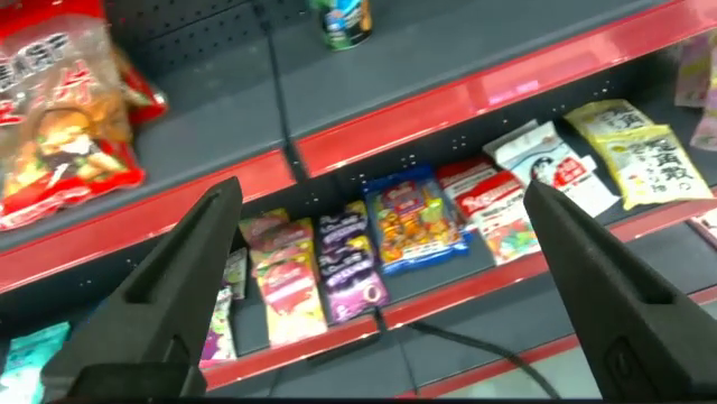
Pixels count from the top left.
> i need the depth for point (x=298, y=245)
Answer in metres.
Somewhere near 0.781 metres.
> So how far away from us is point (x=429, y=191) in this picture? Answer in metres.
0.767 metres or so.
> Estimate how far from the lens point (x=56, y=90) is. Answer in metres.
About 0.398 metres.
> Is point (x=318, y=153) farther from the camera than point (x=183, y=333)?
yes
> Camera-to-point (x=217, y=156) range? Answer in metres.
0.384 metres, roughly.
